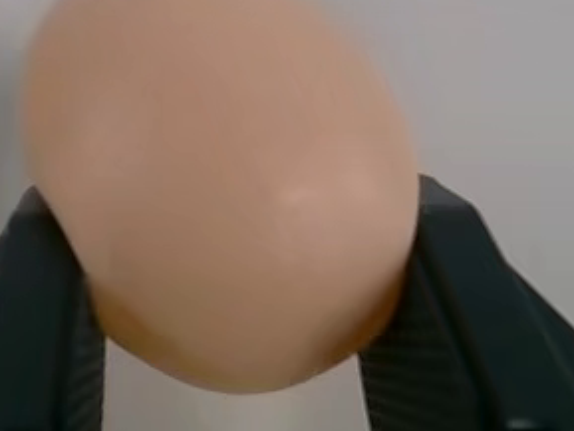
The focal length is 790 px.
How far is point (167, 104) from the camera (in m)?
0.070
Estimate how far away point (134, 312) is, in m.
0.069
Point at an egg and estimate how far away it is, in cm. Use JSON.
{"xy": [219, 153], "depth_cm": 6.7}
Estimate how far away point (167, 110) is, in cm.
7.0
